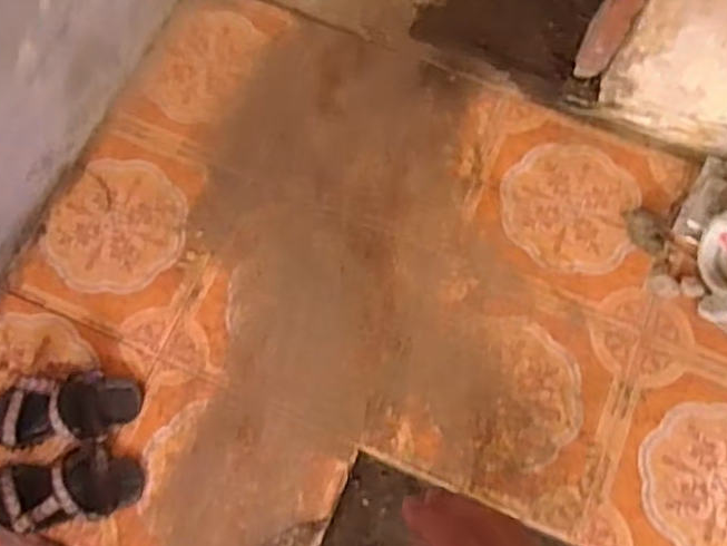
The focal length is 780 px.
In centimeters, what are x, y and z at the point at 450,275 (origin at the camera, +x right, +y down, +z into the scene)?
(16.6, 0.5, 150.3)

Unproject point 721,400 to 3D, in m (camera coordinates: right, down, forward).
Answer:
(0.653, 0.233, 1.459)

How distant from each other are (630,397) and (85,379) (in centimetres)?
97.0

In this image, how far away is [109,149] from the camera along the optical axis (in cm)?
153.1

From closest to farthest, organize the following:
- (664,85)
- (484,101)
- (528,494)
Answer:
1. (528,494)
2. (664,85)
3. (484,101)

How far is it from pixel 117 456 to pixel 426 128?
0.88 m

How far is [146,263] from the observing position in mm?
1476

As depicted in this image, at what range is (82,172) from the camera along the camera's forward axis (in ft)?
4.98

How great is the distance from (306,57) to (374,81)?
0.524ft

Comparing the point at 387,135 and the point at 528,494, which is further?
the point at 387,135

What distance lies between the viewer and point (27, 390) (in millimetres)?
1319

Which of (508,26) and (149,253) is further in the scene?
(508,26)

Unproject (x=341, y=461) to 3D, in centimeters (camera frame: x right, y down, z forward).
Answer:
(-3.9, 32.9, 135.8)

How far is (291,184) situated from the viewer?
1.57 meters

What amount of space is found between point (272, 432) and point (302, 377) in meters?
0.12

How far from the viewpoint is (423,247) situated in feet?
5.00

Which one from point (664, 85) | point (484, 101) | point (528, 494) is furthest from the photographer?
point (484, 101)

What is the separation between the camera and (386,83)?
1.65 m

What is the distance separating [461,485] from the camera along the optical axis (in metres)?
1.36

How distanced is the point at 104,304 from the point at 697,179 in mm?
1195

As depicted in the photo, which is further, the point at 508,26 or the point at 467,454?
the point at 508,26

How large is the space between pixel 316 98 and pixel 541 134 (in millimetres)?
476

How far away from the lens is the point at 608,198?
1.58 meters
